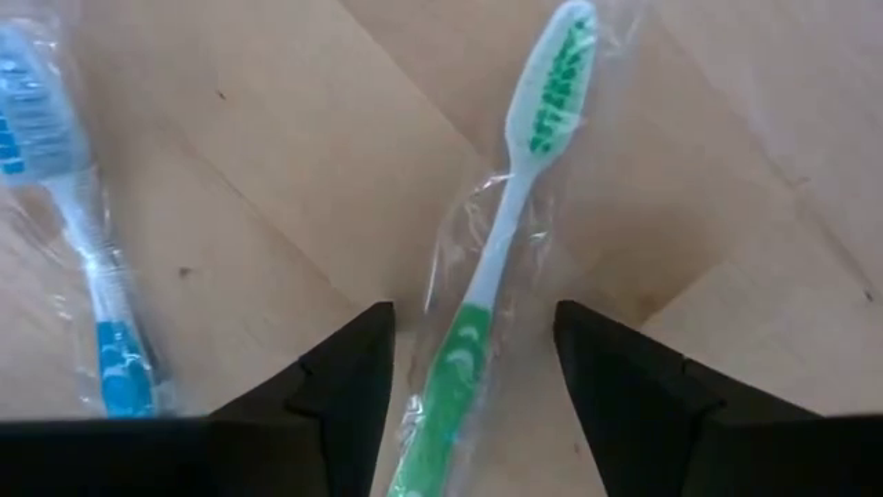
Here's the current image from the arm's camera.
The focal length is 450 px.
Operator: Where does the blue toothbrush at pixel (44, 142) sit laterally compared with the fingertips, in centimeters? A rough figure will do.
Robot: 9 to the left
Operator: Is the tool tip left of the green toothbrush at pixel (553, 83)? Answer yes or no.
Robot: Yes
